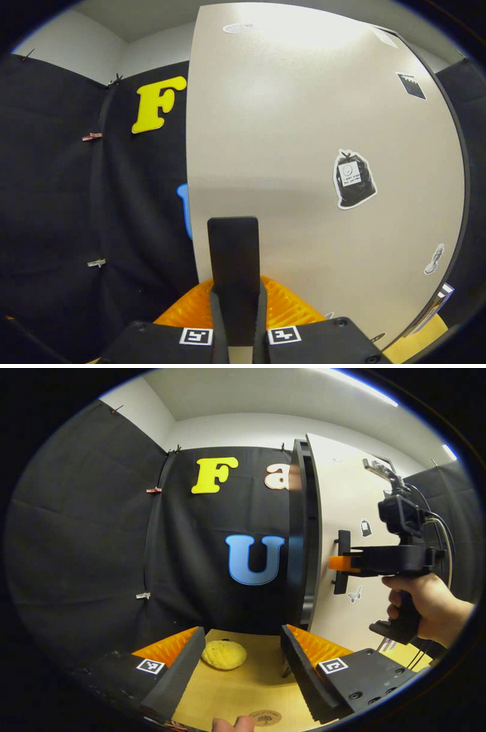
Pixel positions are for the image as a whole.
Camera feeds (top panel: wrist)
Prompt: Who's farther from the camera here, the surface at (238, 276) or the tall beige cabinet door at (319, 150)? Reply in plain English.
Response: The farther one is the tall beige cabinet door at (319, 150).

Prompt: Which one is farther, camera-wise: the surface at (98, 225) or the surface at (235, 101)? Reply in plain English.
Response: The surface at (98, 225) is further away.

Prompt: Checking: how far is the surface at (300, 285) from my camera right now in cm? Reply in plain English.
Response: That's 12.7 centimeters.

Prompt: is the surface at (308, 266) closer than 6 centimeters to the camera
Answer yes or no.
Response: no

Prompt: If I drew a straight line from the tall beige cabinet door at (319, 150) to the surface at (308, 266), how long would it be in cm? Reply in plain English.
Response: Just about 10.0 centimeters.

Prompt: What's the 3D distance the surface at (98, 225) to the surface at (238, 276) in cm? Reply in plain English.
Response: It's about 89.2 centimeters.

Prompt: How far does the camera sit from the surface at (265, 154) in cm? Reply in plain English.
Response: 13.2 centimeters or so.

